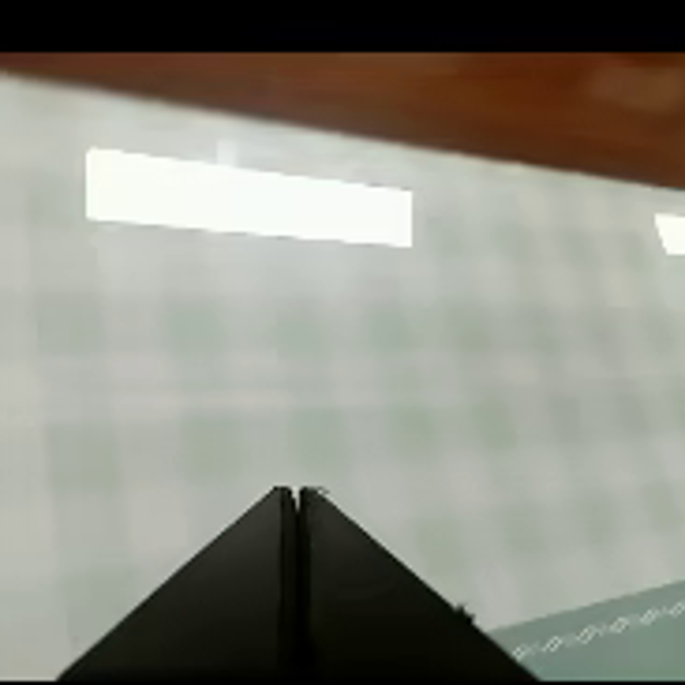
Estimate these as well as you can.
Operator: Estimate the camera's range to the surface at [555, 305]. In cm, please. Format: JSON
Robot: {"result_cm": 72.9}
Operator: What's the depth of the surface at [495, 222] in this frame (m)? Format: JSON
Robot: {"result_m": 0.729}
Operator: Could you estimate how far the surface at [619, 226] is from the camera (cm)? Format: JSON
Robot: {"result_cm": 82.1}
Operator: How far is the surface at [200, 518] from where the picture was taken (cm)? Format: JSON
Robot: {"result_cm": 49.6}
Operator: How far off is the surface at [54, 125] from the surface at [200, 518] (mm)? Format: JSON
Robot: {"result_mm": 249}
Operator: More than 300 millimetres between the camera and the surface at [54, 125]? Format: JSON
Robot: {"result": true}
